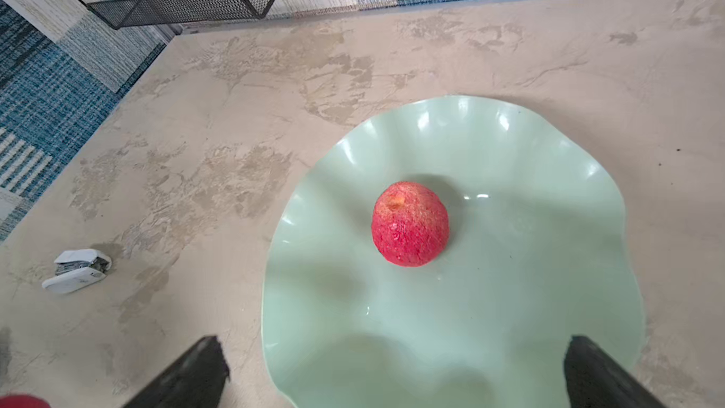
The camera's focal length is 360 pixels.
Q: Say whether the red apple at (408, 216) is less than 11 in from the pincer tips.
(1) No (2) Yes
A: 2
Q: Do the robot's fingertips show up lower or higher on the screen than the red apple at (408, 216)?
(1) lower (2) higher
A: 1
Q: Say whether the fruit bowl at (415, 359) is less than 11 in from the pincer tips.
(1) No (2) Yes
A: 2
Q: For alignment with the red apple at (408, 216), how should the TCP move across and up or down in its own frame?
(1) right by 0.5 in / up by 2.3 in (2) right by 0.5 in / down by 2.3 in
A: 2
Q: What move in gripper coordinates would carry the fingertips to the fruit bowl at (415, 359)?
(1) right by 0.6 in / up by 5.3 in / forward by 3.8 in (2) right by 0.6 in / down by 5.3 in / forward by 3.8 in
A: 2
